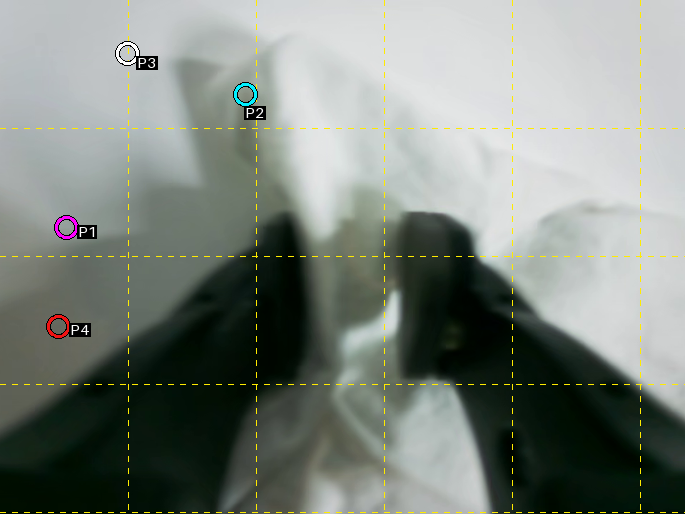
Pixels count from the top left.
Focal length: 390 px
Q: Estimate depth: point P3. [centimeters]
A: about 10 cm
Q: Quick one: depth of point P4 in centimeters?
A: about 10 cm
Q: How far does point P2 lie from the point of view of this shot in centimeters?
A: about 11 cm
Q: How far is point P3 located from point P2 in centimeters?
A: about 3 cm
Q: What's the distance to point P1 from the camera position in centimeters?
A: about 10 cm
